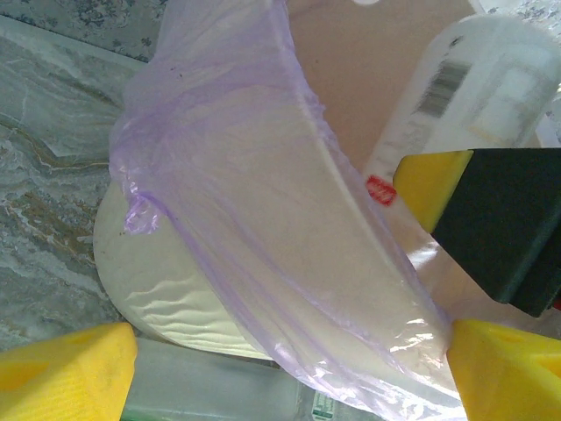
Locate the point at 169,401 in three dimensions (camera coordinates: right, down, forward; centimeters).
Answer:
(-10.7, 17.7, 31.7)

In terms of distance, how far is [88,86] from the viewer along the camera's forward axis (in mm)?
357

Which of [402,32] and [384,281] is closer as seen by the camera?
[384,281]

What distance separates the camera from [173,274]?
192mm

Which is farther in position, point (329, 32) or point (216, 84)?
point (329, 32)

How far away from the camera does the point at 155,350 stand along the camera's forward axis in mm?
316

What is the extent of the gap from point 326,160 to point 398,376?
6.8 cm

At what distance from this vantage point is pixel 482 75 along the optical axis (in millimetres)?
151

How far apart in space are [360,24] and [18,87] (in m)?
0.310

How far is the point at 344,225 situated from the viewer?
0.273ft

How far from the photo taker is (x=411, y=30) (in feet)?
0.832

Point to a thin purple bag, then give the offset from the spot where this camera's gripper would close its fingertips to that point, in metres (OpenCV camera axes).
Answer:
(245, 175), offset (-0.012, -0.044, -0.001)

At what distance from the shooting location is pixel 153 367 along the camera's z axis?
315 millimetres

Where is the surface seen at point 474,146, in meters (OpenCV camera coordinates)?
(0.088, -0.030, 0.158)

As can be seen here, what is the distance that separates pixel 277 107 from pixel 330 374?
0.082 metres

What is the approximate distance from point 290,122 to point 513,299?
10.5 cm

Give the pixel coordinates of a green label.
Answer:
(323, 406)

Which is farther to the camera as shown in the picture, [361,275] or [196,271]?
[196,271]

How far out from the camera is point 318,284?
0.093 m
